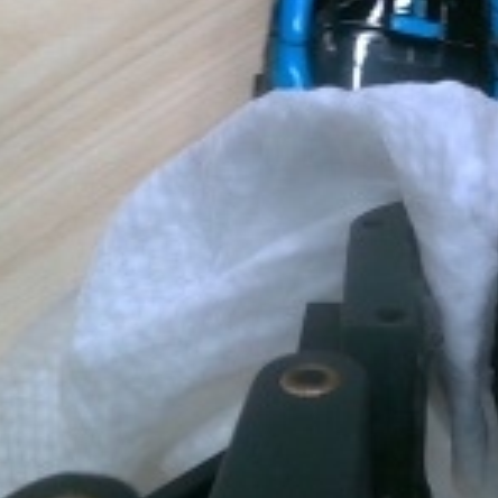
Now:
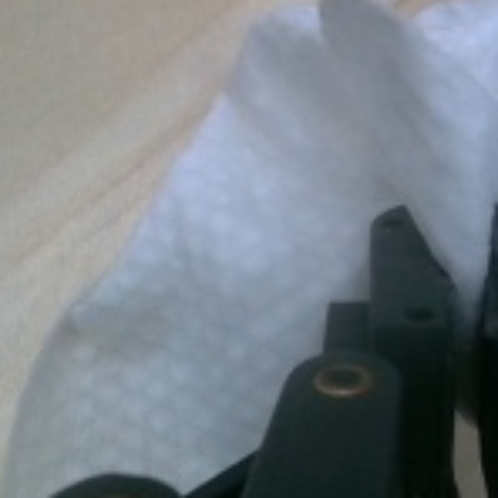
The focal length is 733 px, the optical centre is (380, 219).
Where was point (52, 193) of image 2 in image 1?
out of view
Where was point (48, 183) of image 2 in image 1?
out of view
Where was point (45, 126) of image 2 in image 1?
out of view
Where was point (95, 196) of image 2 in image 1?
out of view
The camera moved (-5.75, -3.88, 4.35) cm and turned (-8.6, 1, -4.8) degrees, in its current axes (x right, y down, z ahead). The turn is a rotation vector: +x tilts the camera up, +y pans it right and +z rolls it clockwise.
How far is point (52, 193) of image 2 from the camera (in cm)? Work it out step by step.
In image 1: out of view, so can't triangulate
Estimated depth ≈ 10.8 cm
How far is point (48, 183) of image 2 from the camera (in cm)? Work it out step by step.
In image 1: out of view, so can't triangulate
Estimated depth ≈ 10.8 cm
